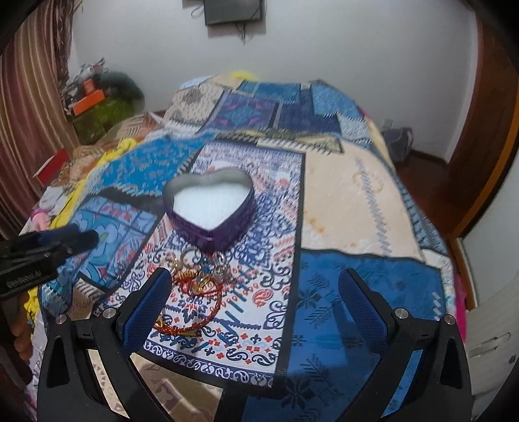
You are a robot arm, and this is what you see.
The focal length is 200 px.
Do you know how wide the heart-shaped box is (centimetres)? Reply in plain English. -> My estimate is 8.9 cm.
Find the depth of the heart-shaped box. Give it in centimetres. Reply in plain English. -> Estimated at 17.9 cm.
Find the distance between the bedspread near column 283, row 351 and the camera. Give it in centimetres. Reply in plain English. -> Its depth is about 10.7 cm.
